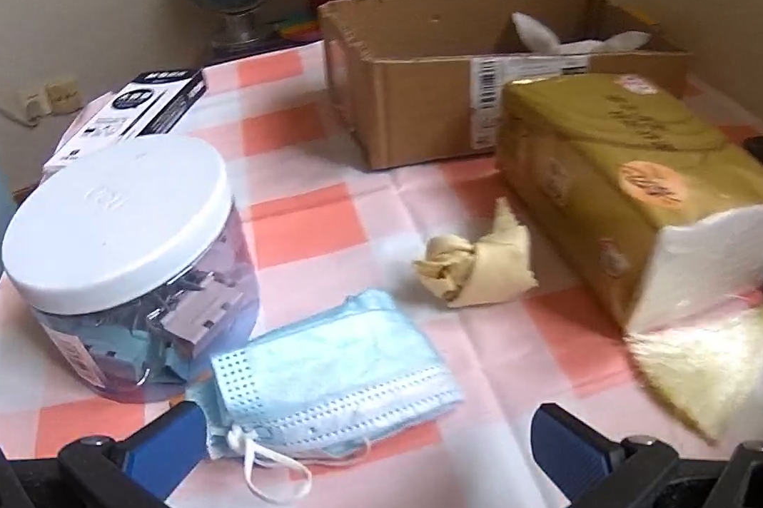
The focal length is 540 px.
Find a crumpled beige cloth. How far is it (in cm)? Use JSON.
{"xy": [475, 263], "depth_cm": 21.1}
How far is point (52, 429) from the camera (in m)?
0.201
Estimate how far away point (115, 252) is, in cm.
17.2
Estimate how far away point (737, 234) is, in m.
0.183
